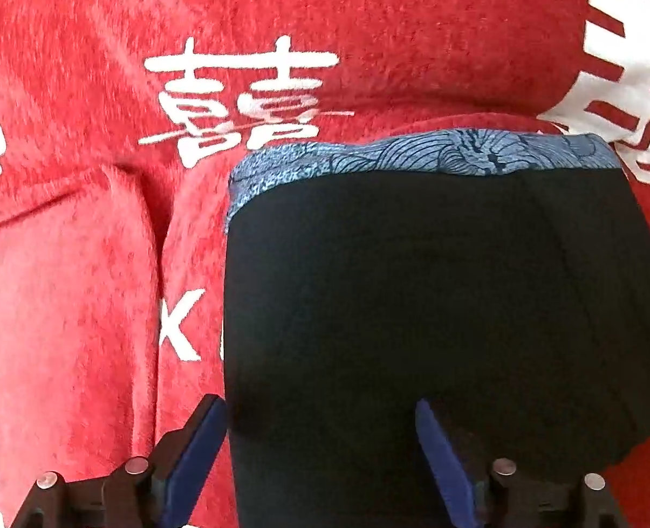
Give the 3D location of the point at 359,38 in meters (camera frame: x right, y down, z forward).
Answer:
(0.024, -0.161, 0.195)

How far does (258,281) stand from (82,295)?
7.57 inches

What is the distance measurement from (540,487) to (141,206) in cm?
30.9

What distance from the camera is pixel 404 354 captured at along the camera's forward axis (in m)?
0.113

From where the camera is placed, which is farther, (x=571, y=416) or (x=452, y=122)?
(x=452, y=122)

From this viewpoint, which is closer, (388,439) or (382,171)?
(388,439)

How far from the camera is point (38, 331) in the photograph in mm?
198

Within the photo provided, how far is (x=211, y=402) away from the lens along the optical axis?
0.096 meters

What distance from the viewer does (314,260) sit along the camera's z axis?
0.129m

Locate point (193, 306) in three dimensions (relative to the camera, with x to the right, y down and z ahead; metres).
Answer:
(-0.090, 0.027, 0.215)

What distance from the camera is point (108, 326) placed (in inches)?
8.39

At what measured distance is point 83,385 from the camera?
185 millimetres

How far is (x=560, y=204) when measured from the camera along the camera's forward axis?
0.463 feet

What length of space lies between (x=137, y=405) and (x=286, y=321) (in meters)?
0.156

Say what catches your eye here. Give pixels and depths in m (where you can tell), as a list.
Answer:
- folded black pants [437, 333]: 0.116 m
- blue-grey patterned waistband [426, 157]: 0.153 m
- red blanket [318, 9]

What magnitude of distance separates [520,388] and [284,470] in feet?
0.305

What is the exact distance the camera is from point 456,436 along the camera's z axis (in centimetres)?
7.9

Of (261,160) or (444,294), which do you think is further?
(261,160)
